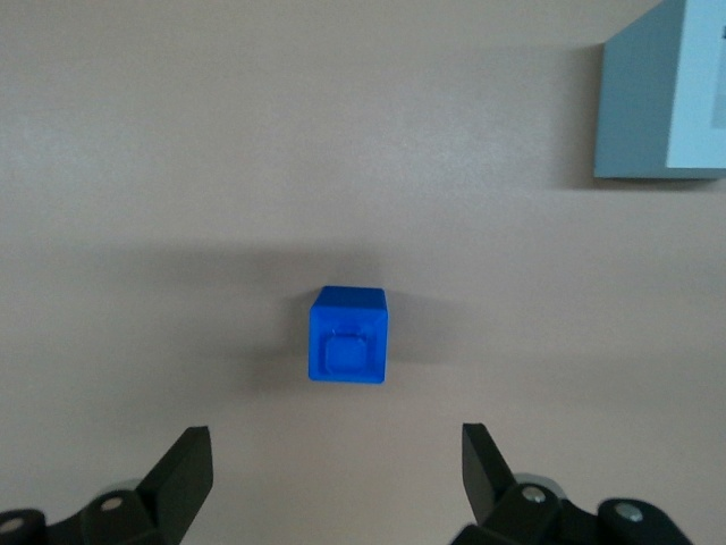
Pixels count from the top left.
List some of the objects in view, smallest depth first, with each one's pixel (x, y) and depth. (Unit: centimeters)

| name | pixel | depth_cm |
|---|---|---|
| light blue box | [663, 109] | 23.1 |
| blue cube | [348, 326] | 25.0 |

